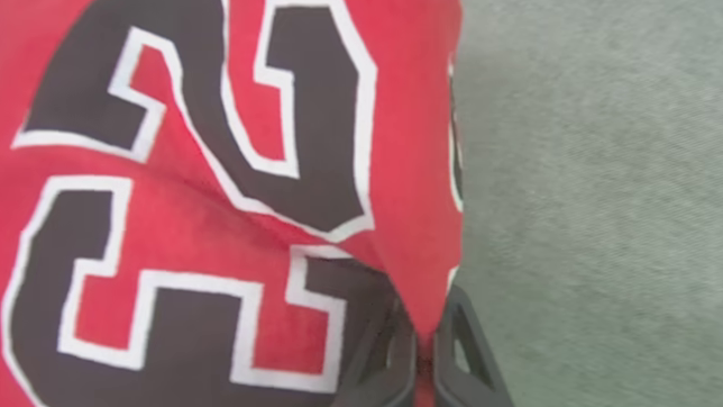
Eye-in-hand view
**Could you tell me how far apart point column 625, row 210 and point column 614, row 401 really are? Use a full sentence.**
Point column 625, row 210 and point column 614, row 401 sit about 5.7 centimeters from each other.

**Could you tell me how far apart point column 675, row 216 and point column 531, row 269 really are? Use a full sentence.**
Point column 675, row 216 and point column 531, row 269 sit about 4.9 centimeters from each other.

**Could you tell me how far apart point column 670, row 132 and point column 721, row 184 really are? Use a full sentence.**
Point column 670, row 132 and point column 721, row 184 sit about 2.3 centimeters from each other.

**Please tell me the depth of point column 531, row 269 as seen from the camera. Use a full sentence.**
The estimated depth of point column 531, row 269 from the camera is 16.3 centimeters.

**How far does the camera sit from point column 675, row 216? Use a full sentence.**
Looking through the camera, point column 675, row 216 is about 16.3 centimeters away.

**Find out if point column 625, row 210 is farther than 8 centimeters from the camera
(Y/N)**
Y

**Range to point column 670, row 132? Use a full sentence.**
Judging by eye, point column 670, row 132 is 17.1 centimeters from the camera.

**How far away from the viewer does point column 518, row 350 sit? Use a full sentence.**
The z-distance from the camera to point column 518, row 350 is 15.7 centimeters.

